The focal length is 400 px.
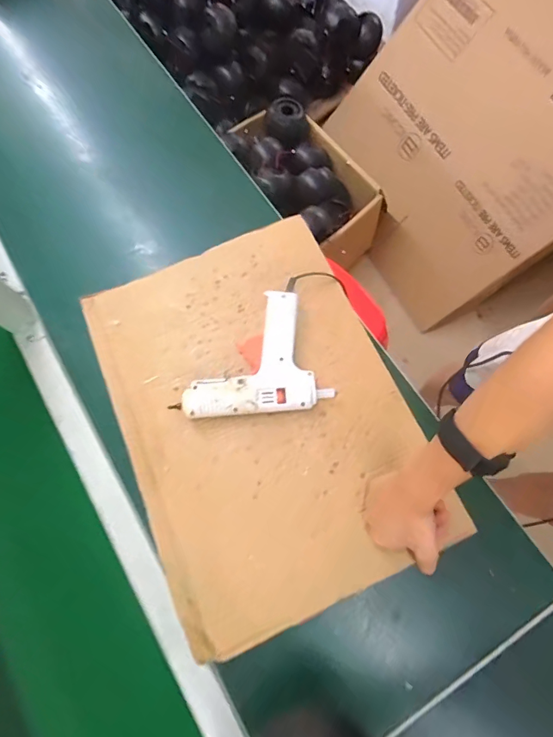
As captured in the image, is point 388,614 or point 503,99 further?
point 503,99

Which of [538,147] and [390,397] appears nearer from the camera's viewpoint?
[390,397]

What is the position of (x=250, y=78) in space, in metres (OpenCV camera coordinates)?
(-0.086, -0.951, 1.317)

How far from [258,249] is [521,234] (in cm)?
89.5

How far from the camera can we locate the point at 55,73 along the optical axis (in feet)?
2.714

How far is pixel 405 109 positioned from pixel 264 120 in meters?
0.451

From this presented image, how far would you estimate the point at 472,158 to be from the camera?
1.157 metres

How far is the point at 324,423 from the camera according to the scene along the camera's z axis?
53.1 centimetres

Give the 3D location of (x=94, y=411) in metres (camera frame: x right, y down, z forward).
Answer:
(-0.260, 0.061, 0.575)

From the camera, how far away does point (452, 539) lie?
0.489 meters

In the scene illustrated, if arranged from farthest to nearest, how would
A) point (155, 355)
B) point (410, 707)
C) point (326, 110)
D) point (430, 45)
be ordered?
point (326, 110) > point (430, 45) > point (155, 355) > point (410, 707)

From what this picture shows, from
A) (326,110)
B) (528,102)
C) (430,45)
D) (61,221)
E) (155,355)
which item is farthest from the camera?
(326,110)

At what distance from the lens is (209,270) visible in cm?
60.8

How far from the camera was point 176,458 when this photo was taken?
1.718ft

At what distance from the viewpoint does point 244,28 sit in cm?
134.2

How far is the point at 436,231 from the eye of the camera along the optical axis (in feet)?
4.081

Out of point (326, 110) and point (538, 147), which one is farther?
point (326, 110)

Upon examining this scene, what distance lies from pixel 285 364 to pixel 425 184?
3.375ft

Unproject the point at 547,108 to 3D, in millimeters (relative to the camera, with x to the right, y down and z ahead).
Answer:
(700, -672, 1037)

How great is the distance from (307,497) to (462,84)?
1.270m

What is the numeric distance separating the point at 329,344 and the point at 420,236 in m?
0.891

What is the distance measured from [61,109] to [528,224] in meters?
1.173

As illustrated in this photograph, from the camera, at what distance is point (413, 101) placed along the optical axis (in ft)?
4.121
